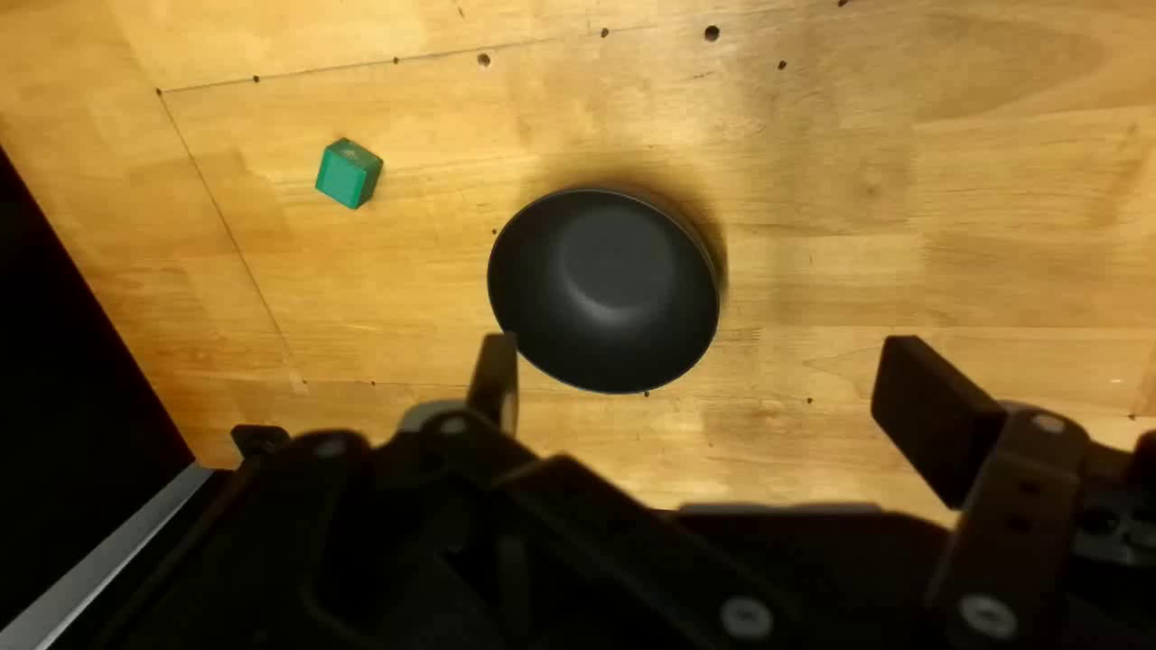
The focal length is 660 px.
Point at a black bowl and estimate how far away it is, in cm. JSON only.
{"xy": [603, 278], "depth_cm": 53.5}
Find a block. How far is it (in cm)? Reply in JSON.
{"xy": [350, 165], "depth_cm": 51.7}
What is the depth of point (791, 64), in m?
0.42
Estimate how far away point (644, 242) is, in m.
0.51
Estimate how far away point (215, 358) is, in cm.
72.8
